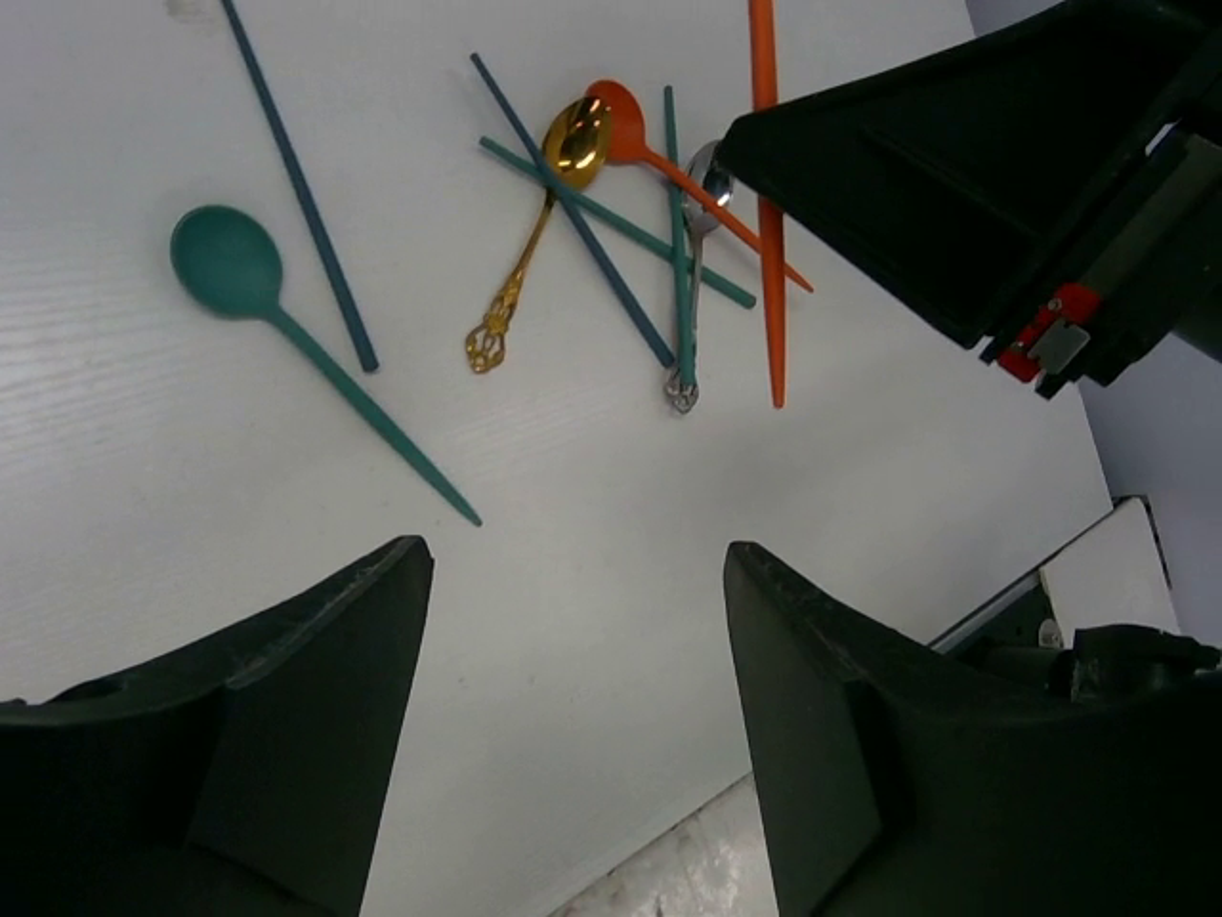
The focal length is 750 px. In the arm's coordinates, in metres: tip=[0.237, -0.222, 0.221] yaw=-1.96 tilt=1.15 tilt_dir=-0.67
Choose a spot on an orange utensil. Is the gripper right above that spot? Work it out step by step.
Orange utensil: pixel (766, 94)
Spot straight below the gripper: (342, 584)
Error right in the image ≈ 0.042 m
Error up in the image ≈ 0.111 m
Image right, in the arm's axes = (cos(yaw), sin(yaw)) = (cos(-1.96), sin(-1.96)) = (-0.379, -0.925)
Image up, in the arm's axes = (-sin(yaw), cos(yaw)) = (0.925, -0.379)
Move = error right × image right + error up × image up = 0.042 × (-0.379, -0.925) + 0.111 × (0.925, -0.379) = (0.087, -0.081) m
New position = tip + move = (0.237, -0.222) + (0.087, -0.081) = (0.324, -0.303) m
Length of the move = √(0.087² + (-0.081)²) = 0.119 m
Lined up (within 0.02 m)? 0.119 ≥ 0.02, so no
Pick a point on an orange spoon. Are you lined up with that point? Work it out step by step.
Orange spoon: pixel (625, 148)
Spot straight below the gripper: (342, 584)
Error right in the image ≈ 0.130 m
Error up in the image ≈ 0.242 m
Image right, in the arm's axes = (cos(yaw), sin(yaw)) = (cos(-1.96), sin(-1.96)) = (-0.379, -0.925)
Image up, in the arm's axes = (-sin(yaw), cos(yaw)) = (0.925, -0.379)
Move = error right × image right + error up × image up = 0.130 × (-0.379, -0.925) + 0.242 × (0.925, -0.379) = (0.175, -0.212) m
New position = tip + move = (0.237, -0.222) + (0.175, -0.212) = (0.412, -0.434) m
Length of the move = √(0.175² + (-0.212)²) = 0.275 m
Lined up (within 0.02 m)? 0.275 ≥ 0.02, so no
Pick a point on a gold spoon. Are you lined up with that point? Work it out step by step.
Gold spoon: pixel (579, 134)
Spot straight below the gripper: (342, 584)
Error right in the image ≈ 0.095 m
Error up in the image ≈ 0.232 m
Image right, in the arm's axes = (cos(yaw), sin(yaw)) = (cos(-1.96), sin(-1.96)) = (-0.379, -0.925)
Image up, in the arm's axes = (-sin(yaw), cos(yaw)) = (0.925, -0.379)
Move = error right × image right + error up × image up = 0.095 × (-0.379, -0.925) + 0.232 × (0.925, -0.379) = (0.179, -0.176) m
New position = tip + move = (0.237, -0.222) + (0.179, -0.176) = (0.416, -0.398) m
Length of the move = √(0.179² + (-0.176)²) = 0.251 m
Lined up (within 0.02 m)? 0.251 ≥ 0.02, so no
